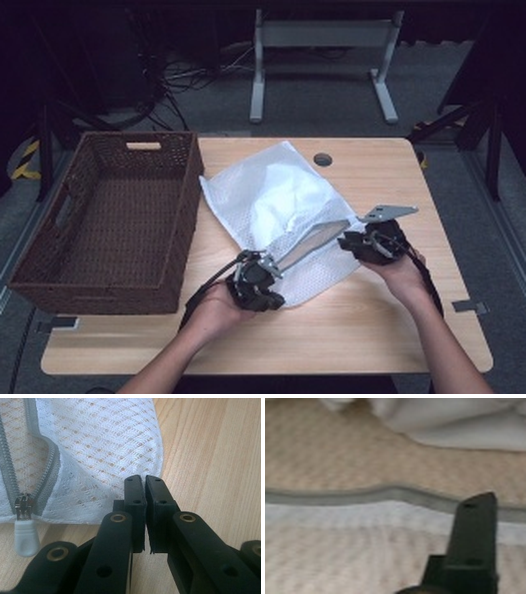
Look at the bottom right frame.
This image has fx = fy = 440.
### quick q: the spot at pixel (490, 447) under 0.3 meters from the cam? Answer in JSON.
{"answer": true}

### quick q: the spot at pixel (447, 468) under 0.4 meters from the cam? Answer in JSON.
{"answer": true}

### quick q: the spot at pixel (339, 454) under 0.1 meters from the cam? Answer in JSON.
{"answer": false}

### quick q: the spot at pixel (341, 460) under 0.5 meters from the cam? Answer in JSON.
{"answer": true}

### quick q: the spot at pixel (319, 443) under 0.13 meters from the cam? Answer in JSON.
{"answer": false}

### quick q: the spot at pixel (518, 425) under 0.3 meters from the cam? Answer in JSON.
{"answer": true}

